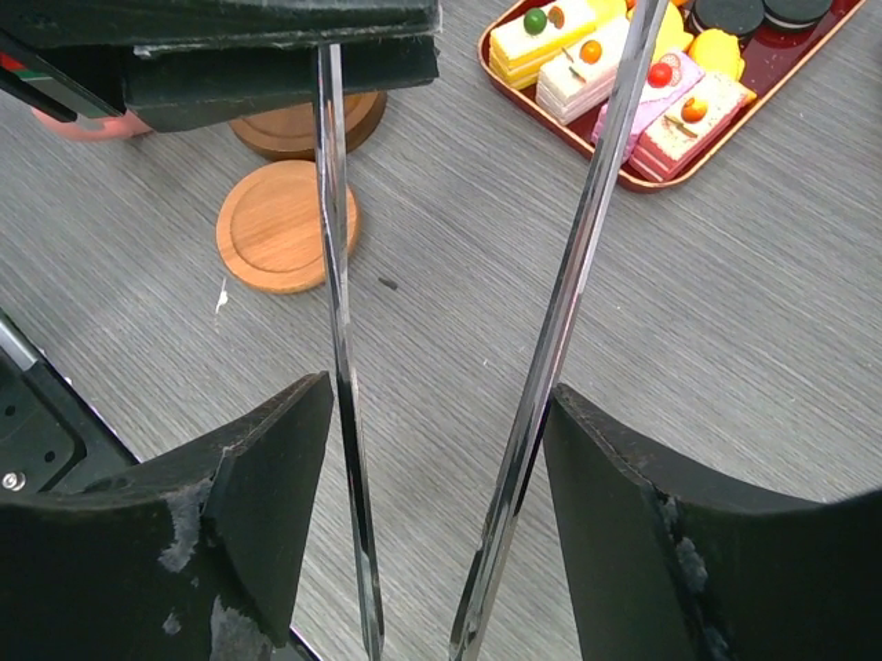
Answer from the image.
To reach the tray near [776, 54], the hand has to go right.
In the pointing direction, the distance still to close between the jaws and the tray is 0.292 metres.
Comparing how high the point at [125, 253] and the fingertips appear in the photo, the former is higher.
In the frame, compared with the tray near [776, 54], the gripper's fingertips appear lower.
